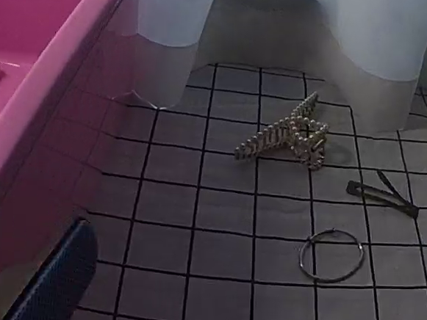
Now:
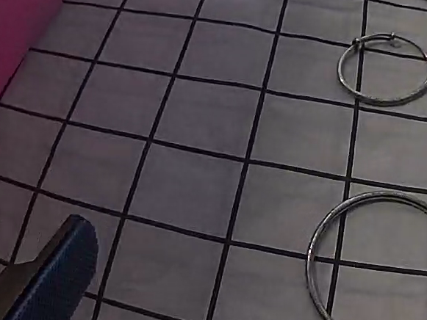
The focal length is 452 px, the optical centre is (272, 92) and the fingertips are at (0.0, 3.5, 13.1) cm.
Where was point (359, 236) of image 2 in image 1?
out of view
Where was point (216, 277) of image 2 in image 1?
out of view
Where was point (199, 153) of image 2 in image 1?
out of view
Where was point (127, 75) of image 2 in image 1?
[153, 276]
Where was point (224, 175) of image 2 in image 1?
out of view
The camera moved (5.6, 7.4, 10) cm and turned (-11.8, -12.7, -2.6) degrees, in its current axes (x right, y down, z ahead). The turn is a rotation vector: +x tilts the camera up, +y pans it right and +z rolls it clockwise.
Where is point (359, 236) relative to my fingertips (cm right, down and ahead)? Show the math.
Match in image 1: out of view, so can't triangulate
Estimated depth ≈ 18.8 cm
Right of the camera ≈ 3.8 cm
Down from the camera ≈ 6.3 cm
From the fingertips = (right, down, depth) - fingertips = (3.8, 6.3, 18.8) - (0.0, 3.5, 13.1) = (3.8, 2.8, 5.7) cm
If I closed now, would that point be between the fingertips? no
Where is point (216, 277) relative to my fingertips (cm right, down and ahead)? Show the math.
Match in image 1: out of view, so can't triangulate
Estimated depth ≈ 17.6 cm
Right of the camera ≈ -2.3 cm
Down from the camera ≈ 7.7 cm
From the fingertips = (right, down, depth) - fingertips = (-2.3, 7.7, 17.6) - (0.0, 3.5, 13.1) = (-2.3, 4.2, 4.5) cm
If I closed now, would that point be between the fingertips? no
